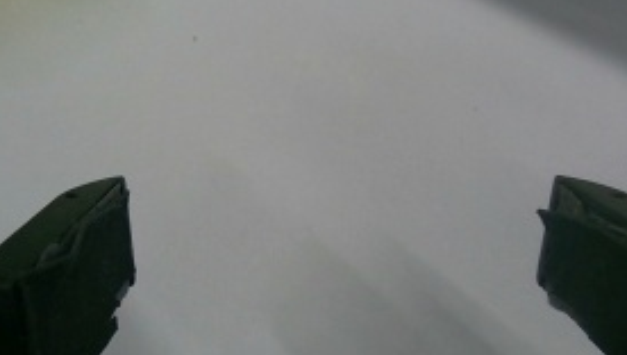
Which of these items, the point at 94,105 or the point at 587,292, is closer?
the point at 587,292

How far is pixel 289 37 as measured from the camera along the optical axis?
0.612ft

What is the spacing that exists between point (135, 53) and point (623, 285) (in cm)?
17.3

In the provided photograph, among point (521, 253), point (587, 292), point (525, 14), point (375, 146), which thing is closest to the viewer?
point (587, 292)

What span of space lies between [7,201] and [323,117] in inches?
4.29

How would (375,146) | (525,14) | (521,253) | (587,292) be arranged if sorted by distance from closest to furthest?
(587,292) < (521,253) < (375,146) < (525,14)

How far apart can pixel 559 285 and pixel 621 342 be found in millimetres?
14

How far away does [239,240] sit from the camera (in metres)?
0.15

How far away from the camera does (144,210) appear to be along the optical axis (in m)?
0.15

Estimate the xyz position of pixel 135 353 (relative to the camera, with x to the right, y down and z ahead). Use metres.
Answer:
(-0.049, 0.048, 0.132)

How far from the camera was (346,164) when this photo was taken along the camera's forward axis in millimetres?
157

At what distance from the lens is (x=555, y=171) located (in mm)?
151

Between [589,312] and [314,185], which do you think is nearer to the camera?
[589,312]

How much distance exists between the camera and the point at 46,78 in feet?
0.60

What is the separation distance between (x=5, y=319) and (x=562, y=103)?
164 mm

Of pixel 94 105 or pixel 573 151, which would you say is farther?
pixel 94 105

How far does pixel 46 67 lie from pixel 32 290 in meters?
0.15

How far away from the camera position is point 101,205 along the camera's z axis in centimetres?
8.3

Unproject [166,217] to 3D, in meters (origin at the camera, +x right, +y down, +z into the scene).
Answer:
(-0.046, 0.012, 0.152)

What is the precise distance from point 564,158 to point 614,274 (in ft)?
0.28

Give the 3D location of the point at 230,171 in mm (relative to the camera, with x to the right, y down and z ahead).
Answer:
(-27, -2, 159)

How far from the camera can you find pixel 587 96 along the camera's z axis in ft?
0.54

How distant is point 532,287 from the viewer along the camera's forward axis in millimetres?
134
